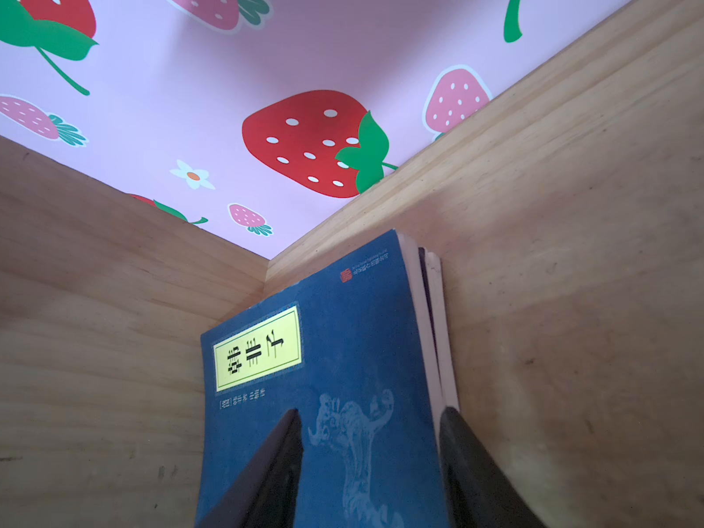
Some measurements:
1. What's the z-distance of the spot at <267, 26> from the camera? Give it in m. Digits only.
0.263
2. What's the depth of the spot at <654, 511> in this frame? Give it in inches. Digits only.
2.9
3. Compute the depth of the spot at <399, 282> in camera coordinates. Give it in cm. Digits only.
12.9
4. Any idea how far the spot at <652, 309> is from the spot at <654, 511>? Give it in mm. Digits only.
51
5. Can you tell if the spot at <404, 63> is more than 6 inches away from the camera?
yes
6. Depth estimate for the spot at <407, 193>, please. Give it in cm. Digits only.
19.0
